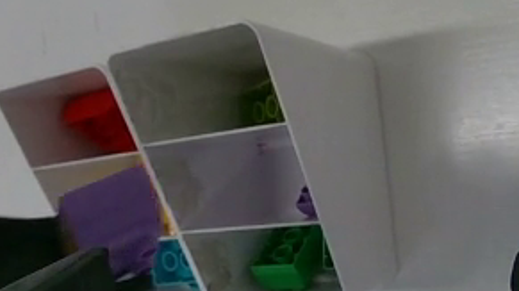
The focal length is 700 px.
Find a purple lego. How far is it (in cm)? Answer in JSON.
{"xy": [113, 213], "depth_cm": 25.0}
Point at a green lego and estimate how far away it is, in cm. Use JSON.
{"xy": [288, 263], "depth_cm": 43.0}
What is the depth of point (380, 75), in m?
0.434
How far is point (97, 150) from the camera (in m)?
0.455
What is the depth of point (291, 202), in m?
0.465
